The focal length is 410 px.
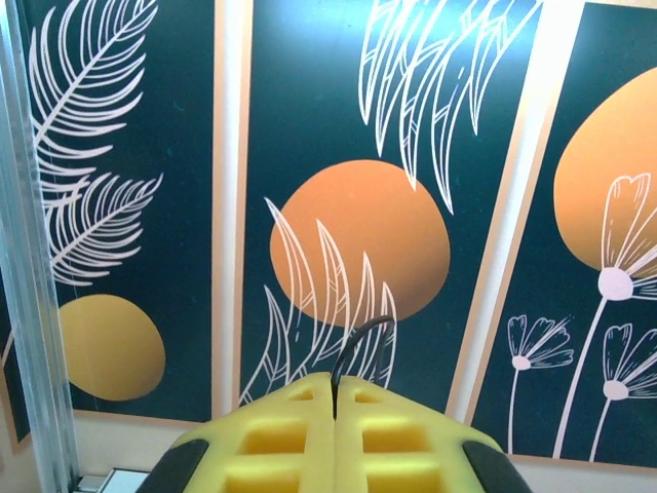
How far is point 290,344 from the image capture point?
22.48 inches

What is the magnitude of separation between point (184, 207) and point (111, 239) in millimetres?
111

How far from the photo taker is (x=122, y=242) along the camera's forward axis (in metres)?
0.53

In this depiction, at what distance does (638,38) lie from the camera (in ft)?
1.41

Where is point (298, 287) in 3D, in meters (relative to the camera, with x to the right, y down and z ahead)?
(-0.038, 0.051, 0.541)

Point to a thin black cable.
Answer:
(356, 335)

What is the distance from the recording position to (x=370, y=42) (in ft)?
1.45

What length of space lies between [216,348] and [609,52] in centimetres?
60.0

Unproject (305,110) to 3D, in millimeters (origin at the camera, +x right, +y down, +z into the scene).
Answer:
(-24, -159, 467)

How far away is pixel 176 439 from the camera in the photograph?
63.4 cm

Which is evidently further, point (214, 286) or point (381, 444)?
point (214, 286)

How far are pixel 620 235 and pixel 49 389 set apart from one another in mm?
806

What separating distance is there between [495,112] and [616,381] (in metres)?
0.43

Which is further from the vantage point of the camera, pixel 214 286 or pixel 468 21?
pixel 214 286

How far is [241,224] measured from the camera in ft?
1.69

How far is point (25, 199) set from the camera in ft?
1.62

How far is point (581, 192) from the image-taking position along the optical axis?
1.598 feet

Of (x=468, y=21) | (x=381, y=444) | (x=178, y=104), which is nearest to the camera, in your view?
(x=381, y=444)
